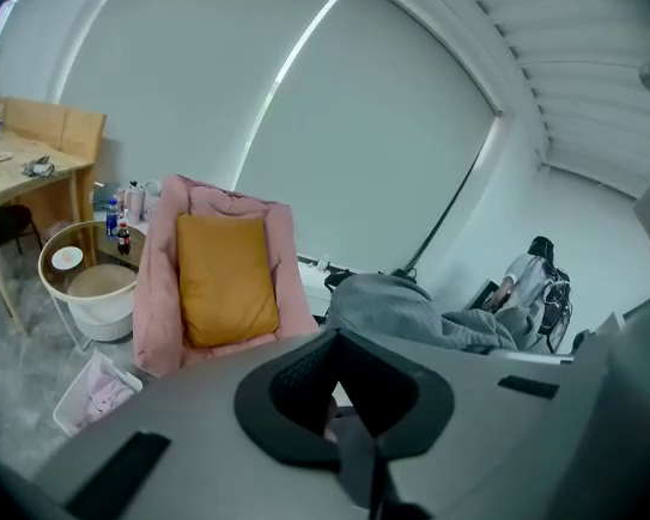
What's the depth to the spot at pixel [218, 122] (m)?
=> The spot at pixel [218, 122] sits about 0.787 metres away.
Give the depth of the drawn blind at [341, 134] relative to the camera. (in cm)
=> Estimated at 98.3 centimetres.
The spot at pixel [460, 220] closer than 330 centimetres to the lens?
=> Yes.
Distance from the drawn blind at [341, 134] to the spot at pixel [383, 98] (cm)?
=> About 39.2 centimetres.
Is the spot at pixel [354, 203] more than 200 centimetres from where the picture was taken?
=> No.
